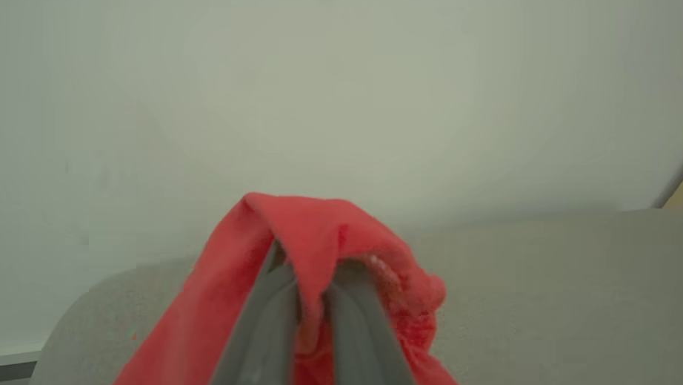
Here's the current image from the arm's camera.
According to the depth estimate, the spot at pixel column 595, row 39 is 49.5 cm from the camera.
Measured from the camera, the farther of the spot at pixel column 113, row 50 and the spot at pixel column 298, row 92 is the spot at pixel column 298, row 92.
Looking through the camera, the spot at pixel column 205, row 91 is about 37.5 cm away.
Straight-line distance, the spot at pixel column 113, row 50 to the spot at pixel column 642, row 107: 76.1 cm.
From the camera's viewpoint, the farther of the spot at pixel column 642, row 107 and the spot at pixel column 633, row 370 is the spot at pixel column 642, row 107.
